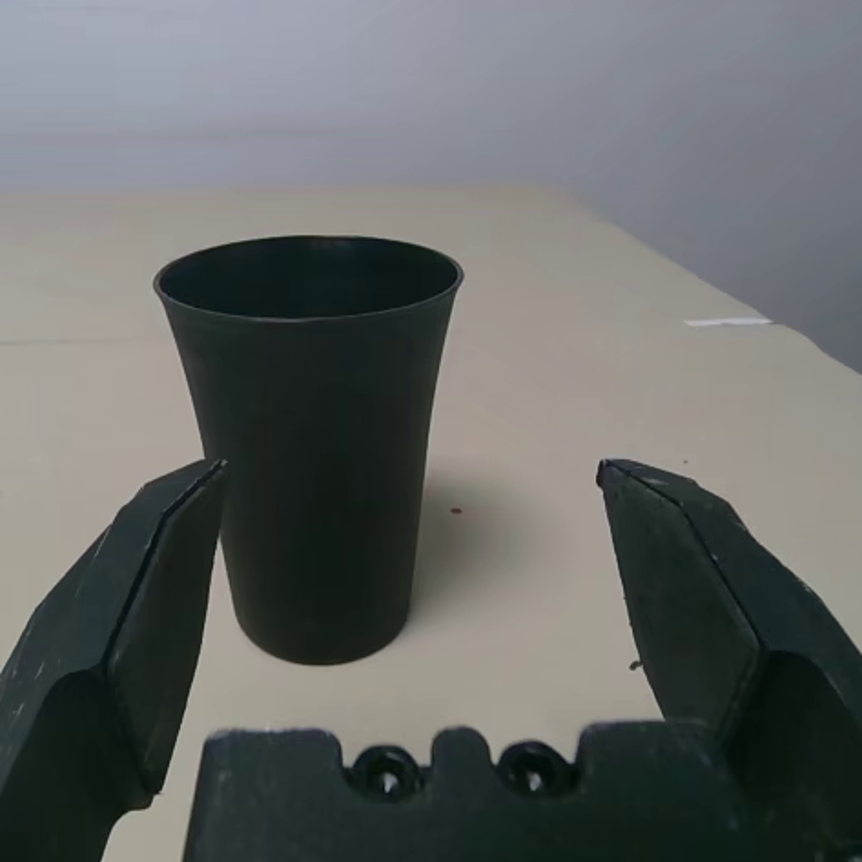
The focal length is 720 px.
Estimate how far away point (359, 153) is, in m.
1.228
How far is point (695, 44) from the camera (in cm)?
120.4
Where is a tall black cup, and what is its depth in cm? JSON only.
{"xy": [308, 445], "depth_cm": 18.9}
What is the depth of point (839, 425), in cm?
37.2
